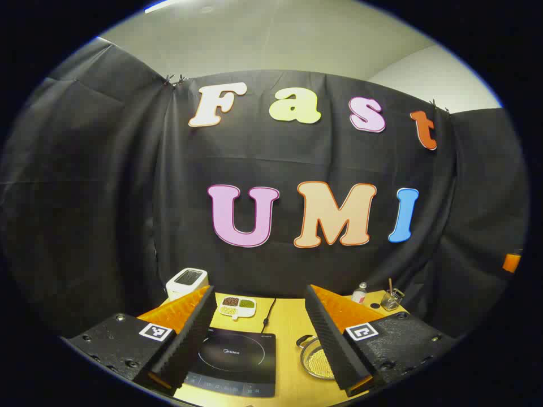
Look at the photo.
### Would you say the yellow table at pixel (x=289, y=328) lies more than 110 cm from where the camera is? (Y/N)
N

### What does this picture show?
It shows a gripper in front of a table with cooking items, with a black curtain carrying big colourful letters behind it.

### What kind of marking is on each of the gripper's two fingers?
Each one has a black and white square marker on it.

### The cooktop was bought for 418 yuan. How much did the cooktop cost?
The cooktop cost 418 yuan.

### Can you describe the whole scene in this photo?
A fisheye view shows two gripper fingers with orange parts reaching over a yellow table that holds a black cooktop, a pan and a few small items. Behind the table hangs a black curtain decorated with large colourful letters.

